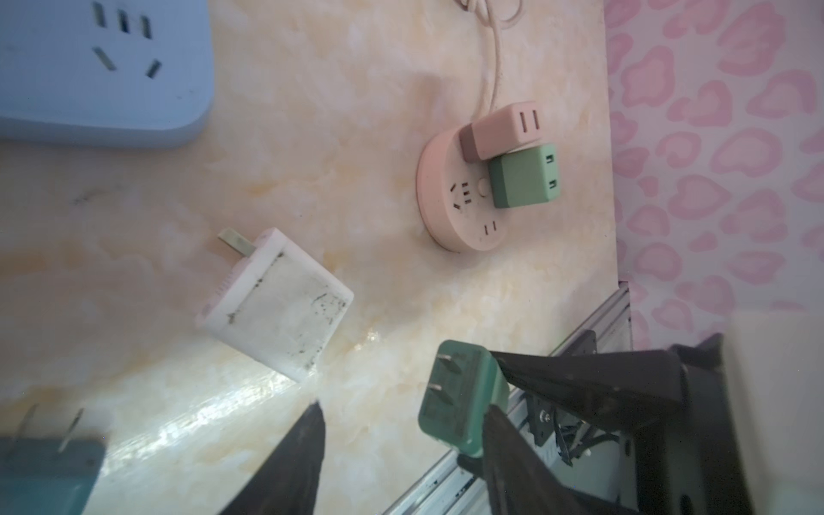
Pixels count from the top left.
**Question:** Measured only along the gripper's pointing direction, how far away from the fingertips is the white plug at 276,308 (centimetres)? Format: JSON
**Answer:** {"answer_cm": 5.1}

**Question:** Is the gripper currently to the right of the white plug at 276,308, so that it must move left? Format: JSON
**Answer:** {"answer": true}

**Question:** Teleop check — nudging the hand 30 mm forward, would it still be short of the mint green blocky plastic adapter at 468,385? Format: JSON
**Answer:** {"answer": false}

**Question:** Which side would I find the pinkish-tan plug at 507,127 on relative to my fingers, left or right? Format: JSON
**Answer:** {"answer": "right"}

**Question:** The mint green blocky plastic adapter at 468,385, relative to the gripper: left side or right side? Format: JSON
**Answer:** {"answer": "right"}

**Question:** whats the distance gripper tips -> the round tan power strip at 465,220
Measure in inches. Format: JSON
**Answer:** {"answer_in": 6.3}

